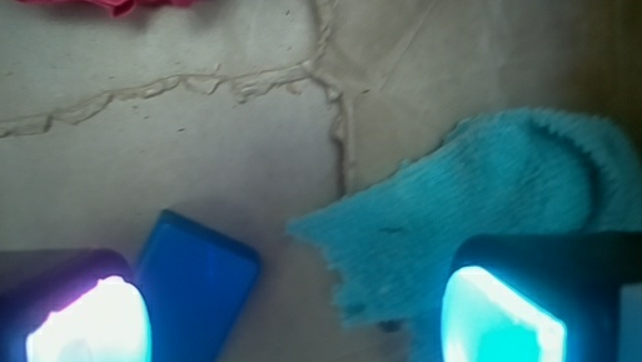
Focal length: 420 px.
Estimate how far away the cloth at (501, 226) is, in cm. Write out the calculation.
Actual size ≈ 8.9 cm
Endpoints: (345, 323), (633, 146)
Size in the image = sqrt((633 - 345)^2 + (323 - 146)^2) = 338 px
Depth = focal length * actual size / size in the image = 420 * 8.9 / 338 = 11.1 cm
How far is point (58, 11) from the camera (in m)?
0.113
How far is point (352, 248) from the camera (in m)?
0.113
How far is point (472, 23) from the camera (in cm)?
12.9
